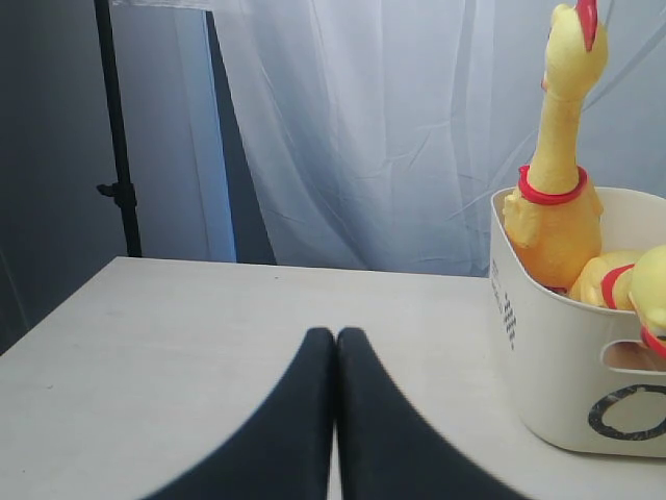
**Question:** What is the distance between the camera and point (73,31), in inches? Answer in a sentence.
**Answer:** From where the picture was taken, point (73,31) is about 40.5in away.

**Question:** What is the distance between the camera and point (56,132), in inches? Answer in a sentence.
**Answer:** From where the picture was taken, point (56,132) is about 44.8in away.

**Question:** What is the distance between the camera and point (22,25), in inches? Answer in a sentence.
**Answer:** From where the picture was taken, point (22,25) is about 41.2in away.

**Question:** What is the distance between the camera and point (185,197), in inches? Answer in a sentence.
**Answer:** From where the picture was taken, point (185,197) is about 45.2in away.

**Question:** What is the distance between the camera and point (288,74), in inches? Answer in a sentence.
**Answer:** From where the picture was taken, point (288,74) is about 31.4in away.

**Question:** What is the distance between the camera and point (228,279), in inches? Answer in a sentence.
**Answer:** From where the picture was taken, point (228,279) is about 26.6in away.

